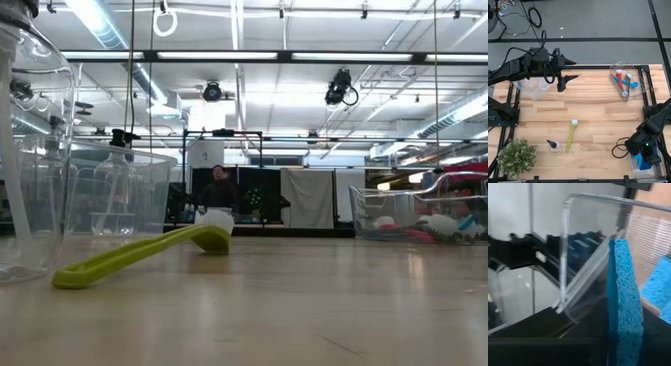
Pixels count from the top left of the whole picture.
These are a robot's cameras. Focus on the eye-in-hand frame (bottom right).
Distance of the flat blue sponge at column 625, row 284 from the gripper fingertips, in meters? 0.032
